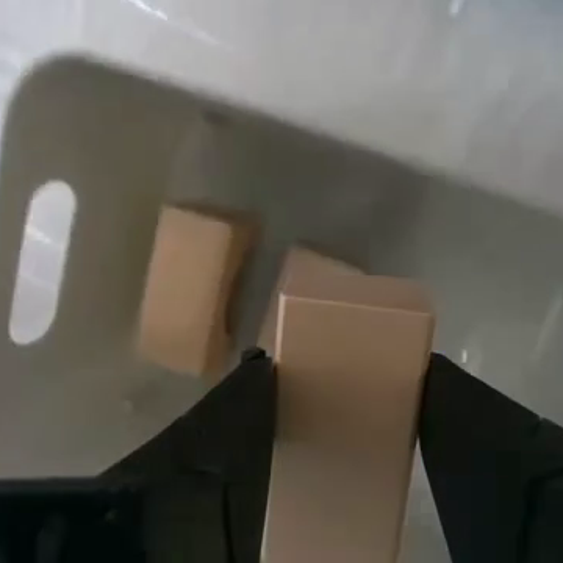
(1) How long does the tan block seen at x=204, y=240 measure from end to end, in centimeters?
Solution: approx. 6.2 cm
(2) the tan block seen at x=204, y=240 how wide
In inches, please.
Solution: approx. 1.2 in
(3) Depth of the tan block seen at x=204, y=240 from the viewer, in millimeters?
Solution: approx. 179 mm
